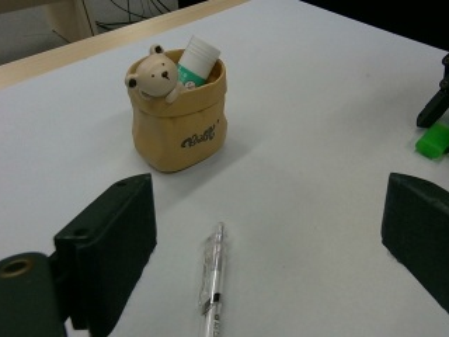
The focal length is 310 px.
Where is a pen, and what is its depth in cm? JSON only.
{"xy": [209, 302], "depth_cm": 18.8}
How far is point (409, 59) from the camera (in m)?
0.43
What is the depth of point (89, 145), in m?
0.28
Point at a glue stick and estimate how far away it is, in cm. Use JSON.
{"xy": [201, 54], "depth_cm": 23.5}
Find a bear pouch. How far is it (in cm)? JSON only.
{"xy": [178, 128], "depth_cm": 23.5}
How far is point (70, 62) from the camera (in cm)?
42.1
